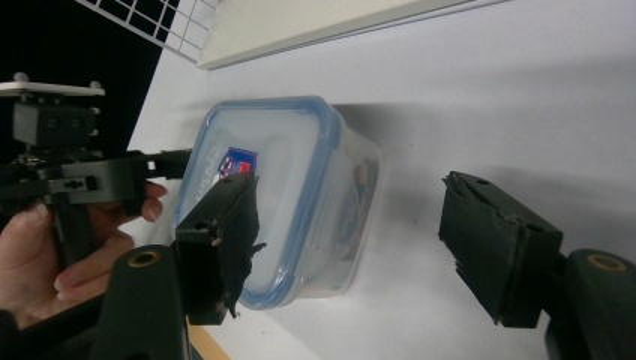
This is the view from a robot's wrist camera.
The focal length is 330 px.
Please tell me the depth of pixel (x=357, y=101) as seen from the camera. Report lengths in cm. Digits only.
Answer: 19
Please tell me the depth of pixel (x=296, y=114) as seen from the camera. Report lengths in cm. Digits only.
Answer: 14
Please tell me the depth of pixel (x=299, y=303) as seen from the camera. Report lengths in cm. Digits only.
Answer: 18
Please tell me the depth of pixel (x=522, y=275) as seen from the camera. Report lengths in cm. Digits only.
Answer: 7
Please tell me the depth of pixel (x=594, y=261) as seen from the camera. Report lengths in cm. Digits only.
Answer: 6
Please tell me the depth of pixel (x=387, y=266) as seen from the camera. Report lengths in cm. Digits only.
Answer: 15
